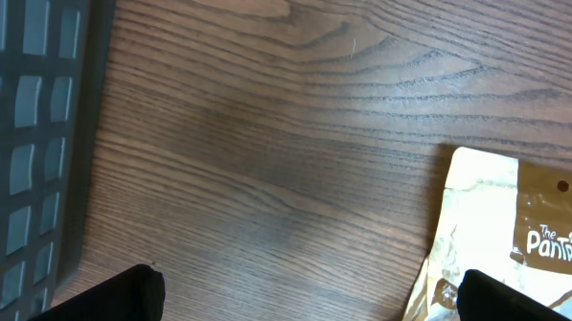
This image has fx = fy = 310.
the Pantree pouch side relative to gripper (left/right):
right
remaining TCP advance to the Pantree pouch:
8.5cm
